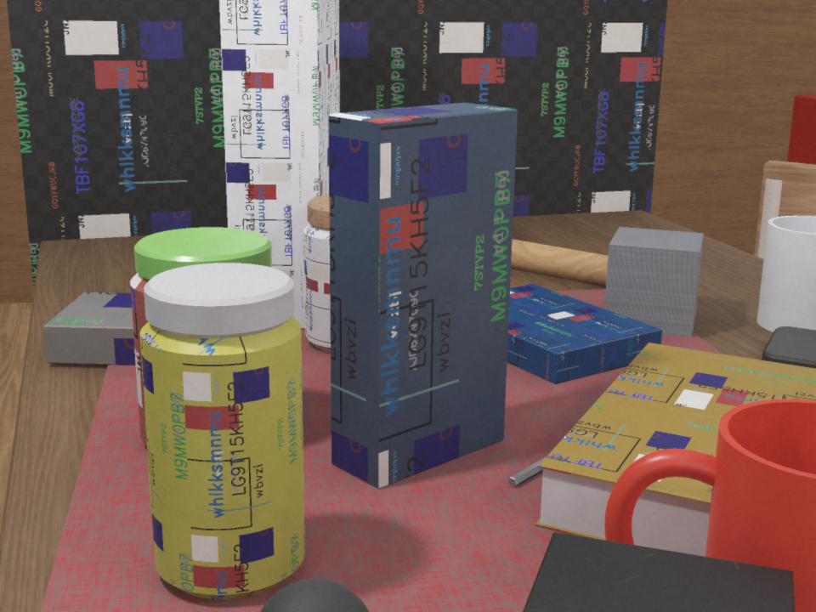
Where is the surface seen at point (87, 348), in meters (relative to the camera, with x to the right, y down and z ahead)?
(-0.206, 0.027, 0.680)

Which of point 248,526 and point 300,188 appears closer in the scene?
point 248,526

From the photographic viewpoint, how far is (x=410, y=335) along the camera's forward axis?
50.9 centimetres

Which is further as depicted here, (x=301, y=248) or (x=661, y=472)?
(x=301, y=248)

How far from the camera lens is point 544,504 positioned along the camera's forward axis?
0.483 metres

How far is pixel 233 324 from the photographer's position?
38.8cm

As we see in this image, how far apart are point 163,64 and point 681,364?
2.027ft

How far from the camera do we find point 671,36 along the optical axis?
407.1 cm

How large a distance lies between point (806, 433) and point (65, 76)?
0.798m

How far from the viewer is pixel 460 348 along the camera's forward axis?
53.5 cm

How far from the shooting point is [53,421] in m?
0.602

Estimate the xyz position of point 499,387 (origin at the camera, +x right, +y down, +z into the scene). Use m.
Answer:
(0.049, 0.043, 0.563)

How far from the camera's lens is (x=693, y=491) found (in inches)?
17.87

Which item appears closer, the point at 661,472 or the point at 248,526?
the point at 661,472

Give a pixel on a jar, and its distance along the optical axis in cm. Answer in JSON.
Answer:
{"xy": [223, 427], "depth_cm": 39.6}

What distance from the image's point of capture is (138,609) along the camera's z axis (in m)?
0.416

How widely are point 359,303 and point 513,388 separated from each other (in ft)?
0.598

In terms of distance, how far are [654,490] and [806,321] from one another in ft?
1.183
